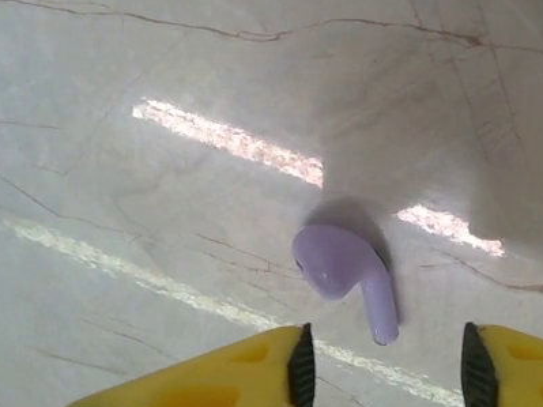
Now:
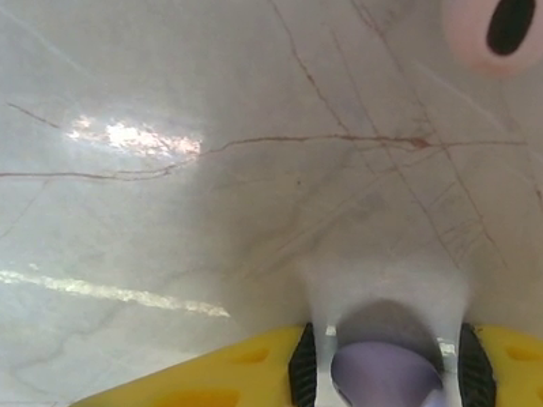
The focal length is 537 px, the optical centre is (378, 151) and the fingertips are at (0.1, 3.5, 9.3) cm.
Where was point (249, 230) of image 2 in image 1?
[327, 99]
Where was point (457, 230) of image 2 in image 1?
[492, 125]
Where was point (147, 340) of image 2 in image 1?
[226, 187]
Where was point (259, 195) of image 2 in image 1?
[342, 68]
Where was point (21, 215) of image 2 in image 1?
[160, 58]
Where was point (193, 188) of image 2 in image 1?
[294, 55]
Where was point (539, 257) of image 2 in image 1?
out of view
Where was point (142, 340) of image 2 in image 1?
[222, 187]
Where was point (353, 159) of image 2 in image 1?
[420, 48]
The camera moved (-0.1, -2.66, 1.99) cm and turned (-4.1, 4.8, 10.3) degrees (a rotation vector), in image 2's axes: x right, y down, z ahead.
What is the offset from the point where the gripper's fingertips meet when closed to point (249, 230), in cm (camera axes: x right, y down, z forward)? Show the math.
Match in image 1: (327, 99)
Lens distortion: small
Corrected for the turn = (327, 99) rotated by (4.1, -4.8, -10.3) degrees = (268, 73)
Parallax in y = 73 - 230 = -157 px
Pixels from centre = 73 - 151 = -78 px
Depth = (focal length * move down - pixels from centre * move ahead) / parallax = (537 * (-2.66) - (-78) * 1.99) / (-157) = (-1428.42 - (-155.22)) / (-157) = -1273.2 / (-157) = 8.1 cm
Right of the camera = (x - centre x) * depth / focal length = (249 - 378) * 8.1 / 537 = -1.9 cm
Down from the camera = (y - centre y) * depth / focal length = (230 - 151) * 8.1 / 537 = 1.2 cm
Offset = (right, down, depth) - fingertips = (-1.9, 1.2, 8.1) - (0.1, 3.5, 9.3) = (-2.0, -2.3, -1.2) cm
Between the fingers? no
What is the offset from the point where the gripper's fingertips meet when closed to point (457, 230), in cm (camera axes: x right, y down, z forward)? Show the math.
Match in image 1: (492, 125)
Lens distortion: small
Corrected for the turn = (492, 125) rotated by (4.1, -4.8, -10.3) degrees = (437, 71)
Parallax in y = 71 - 230 = -159 px
Pixels from centre = 71 - 151 = -80 px
Depth = (focal length * move down - pixels from centre * move ahead) / parallax = (537 * (-2.66) - (-80) * 1.99) / (-159) = (-1428.42 - (-159.2)) / (-159) = -1269.22 / (-159) = 8.0 cm
Right of the camera = (x - centre x) * depth / focal length = (457 - 378) * 8.0 / 537 = 1.2 cm
Down from the camera = (y - centre y) * depth / focal length = (230 - 151) * 8.0 / 537 = 1.2 cm
Offset = (right, down, depth) - fingertips = (1.2, 1.2, 8.0) - (0.1, 3.5, 9.3) = (1.1, -2.3, -1.3) cm
Between the fingers? no
